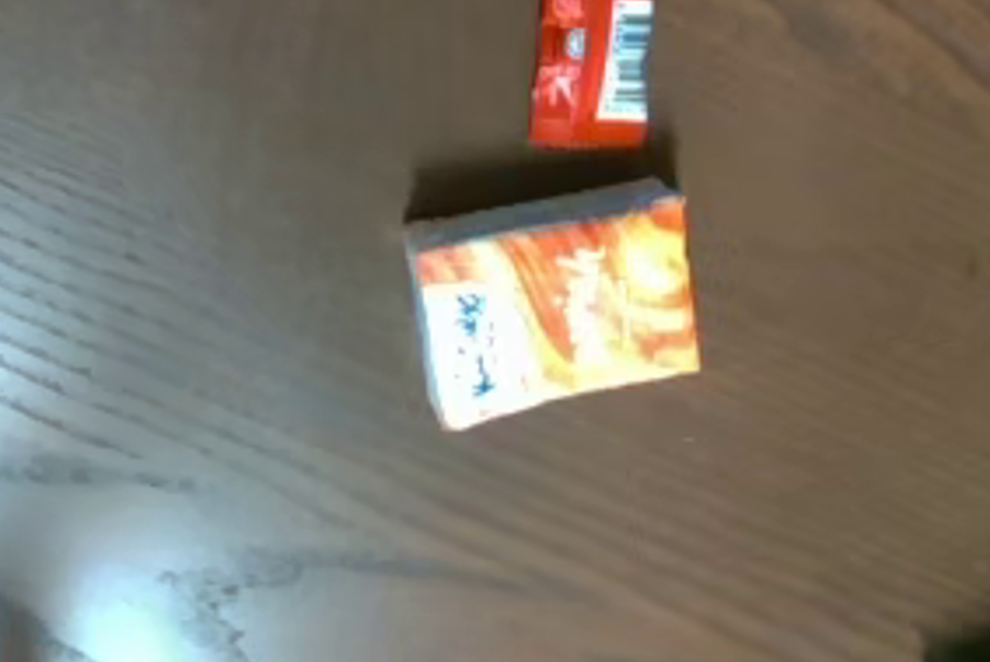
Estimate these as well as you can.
How broad is the small orange box at (x=554, y=278)?
Roughly 72 mm.

Checking: how far is the small orange box at (x=554, y=278) from my camera right now?
Roughly 294 mm.

